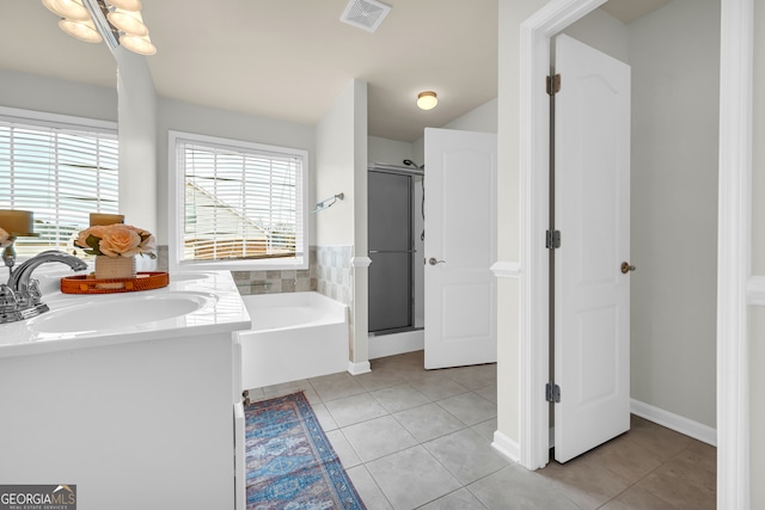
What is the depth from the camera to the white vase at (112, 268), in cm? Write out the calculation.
Opposite edges: (94, 267), (135, 267)
True size across the line of sight ≈ 15.1 cm
Apparent size = 135 - 94 = 41 px
Focal length ≈ 330 px
Distance = focal length * true size / apparent size = 330 * 15.1 / 41 = 121.5 cm
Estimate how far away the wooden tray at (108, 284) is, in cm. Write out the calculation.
Opposite edges: (60, 285), (169, 280)
True size across the line of sight ≈ 38.7 cm
Apparent size = sqrt((169 - 60)^2 + (285 - 280)^2) = 109 px
Distance = focal length * true size / apparent size = 330 * 38.7 / 109 = 117.2 cm
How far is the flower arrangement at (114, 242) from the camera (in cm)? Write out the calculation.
Opposite edges: (74, 240), (155, 240)
True size across the line of sight ≈ 28.3 cm
Apparent size = 155 - 74 = 81 px
Distance = focal length * true size / apparent size = 330 * 28.3 / 81 = 115.3 cm
